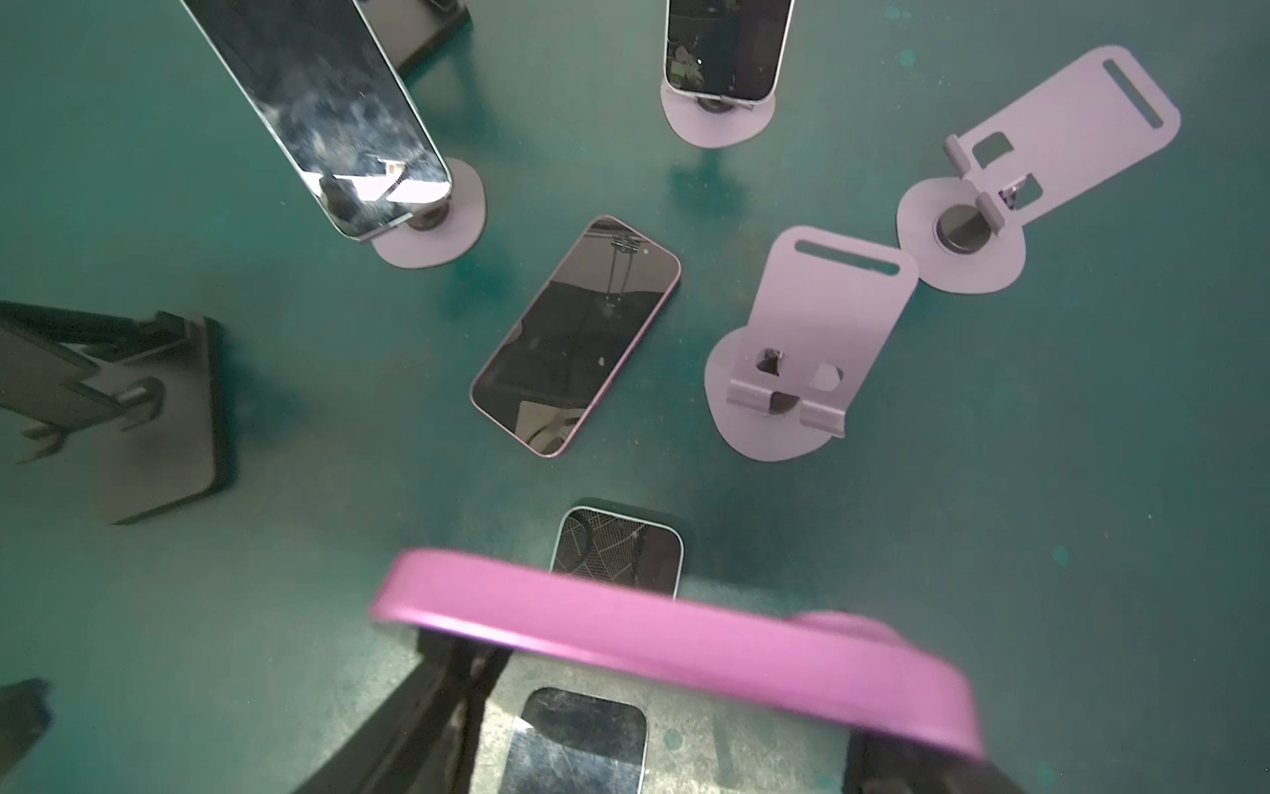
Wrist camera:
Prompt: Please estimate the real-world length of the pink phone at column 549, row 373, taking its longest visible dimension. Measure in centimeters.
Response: Estimated 14.8 centimeters.

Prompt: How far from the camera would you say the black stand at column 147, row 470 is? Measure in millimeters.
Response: Approximately 272 millimeters.

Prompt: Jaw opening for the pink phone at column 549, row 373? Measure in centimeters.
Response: My estimate is 7.2 centimeters.

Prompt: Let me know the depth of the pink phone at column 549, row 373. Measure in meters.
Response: I'd say 0.281 meters.

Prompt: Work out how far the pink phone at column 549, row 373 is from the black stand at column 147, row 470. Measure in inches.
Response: Close to 9.9 inches.

